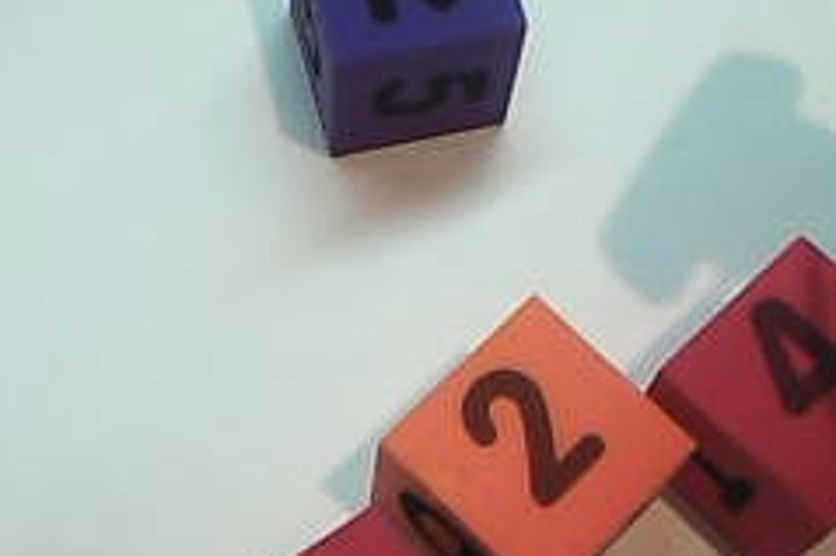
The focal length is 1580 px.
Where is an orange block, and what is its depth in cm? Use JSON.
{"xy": [529, 459], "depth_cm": 34.8}
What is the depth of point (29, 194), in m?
0.425
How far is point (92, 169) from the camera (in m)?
0.429
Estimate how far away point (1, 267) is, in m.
0.417
